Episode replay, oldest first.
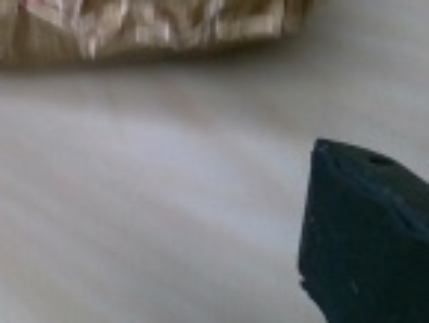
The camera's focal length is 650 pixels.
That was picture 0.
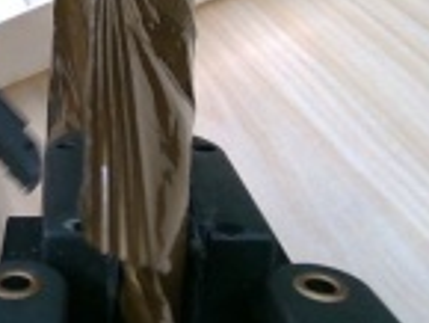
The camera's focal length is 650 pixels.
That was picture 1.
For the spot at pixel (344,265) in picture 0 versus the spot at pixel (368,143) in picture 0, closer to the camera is the spot at pixel (344,265) in picture 0.
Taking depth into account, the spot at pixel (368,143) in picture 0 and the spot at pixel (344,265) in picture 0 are 0.091 meters apart.
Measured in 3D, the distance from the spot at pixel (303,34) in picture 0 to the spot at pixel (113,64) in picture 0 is 0.059 meters.
